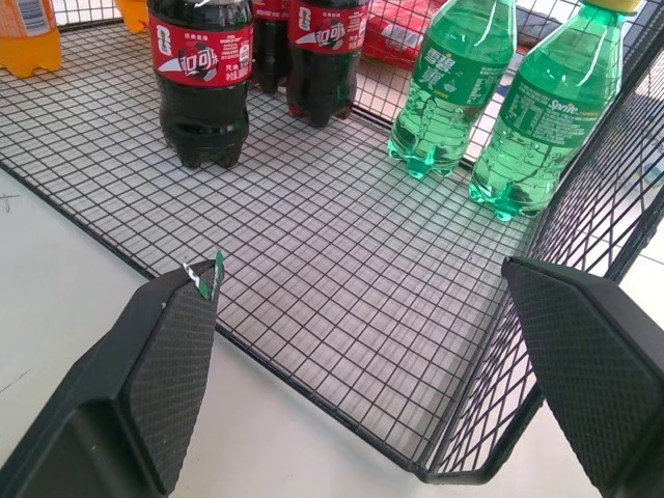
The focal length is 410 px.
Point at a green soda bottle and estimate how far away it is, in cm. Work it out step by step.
Pixel: (469, 46)
Endpoints: (415, 66), (488, 100)
Size in pixels = √((488 - 415)² + (100 - 66)²) = 81 px
Real size ≈ 5.7 cm
Distance from the camera = focal length · real size / size in pixels = 410 · 5.7 / 81 = 28.9 cm
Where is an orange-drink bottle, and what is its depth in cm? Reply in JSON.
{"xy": [28, 30], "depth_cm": 31.8}
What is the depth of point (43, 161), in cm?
28.1
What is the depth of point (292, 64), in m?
0.329
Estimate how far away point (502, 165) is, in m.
0.293
